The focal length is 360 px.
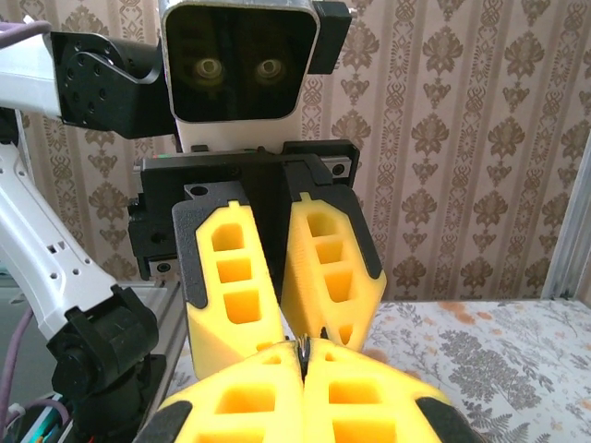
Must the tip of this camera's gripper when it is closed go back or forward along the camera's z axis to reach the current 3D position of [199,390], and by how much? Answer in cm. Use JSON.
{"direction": "back", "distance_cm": 2.6}

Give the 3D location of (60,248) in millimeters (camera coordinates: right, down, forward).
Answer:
(-221, 26, 331)

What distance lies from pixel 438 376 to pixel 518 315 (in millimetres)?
245

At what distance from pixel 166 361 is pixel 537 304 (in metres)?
0.644

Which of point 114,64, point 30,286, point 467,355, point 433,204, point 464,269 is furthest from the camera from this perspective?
point 464,269

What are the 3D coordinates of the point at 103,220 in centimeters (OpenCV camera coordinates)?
(-35.1, -0.2, 64.7)

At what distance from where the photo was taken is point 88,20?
55.1 centimetres

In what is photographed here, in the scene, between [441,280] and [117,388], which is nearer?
[117,388]

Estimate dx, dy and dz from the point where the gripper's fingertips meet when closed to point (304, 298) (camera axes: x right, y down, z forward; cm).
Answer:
(0.1, -0.9, 2.9)

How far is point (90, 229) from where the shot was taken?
0.651 metres

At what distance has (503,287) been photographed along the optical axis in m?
0.750

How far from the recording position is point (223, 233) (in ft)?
0.395

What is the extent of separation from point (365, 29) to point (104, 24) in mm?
408

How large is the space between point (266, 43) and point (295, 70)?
14 mm

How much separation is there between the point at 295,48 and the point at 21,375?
0.550m

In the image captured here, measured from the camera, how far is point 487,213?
2.268ft

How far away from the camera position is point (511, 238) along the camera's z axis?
713mm

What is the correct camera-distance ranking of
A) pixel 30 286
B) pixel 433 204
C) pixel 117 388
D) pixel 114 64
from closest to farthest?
pixel 114 64
pixel 30 286
pixel 117 388
pixel 433 204

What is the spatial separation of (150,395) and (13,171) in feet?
0.912

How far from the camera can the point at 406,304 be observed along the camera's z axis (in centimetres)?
64.2

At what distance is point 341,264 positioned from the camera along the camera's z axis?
12.1cm

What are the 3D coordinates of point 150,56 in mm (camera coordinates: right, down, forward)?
(-96, -107, 232)

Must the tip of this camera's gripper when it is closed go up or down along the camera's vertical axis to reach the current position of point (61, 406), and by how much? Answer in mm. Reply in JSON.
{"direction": "down", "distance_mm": 178}

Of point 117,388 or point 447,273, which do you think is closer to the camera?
point 117,388

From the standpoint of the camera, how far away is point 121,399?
0.356 m

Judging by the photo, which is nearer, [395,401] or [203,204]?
[395,401]

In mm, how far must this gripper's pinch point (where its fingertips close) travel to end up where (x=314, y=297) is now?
24
